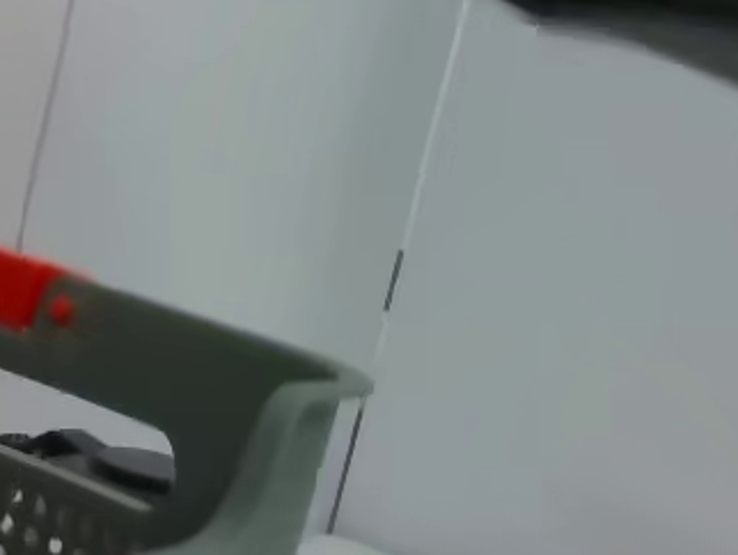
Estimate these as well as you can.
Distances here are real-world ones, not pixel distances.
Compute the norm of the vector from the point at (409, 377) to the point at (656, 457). 0.175 m
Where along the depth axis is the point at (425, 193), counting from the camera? 0.971 m
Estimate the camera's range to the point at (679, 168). 0.906 m
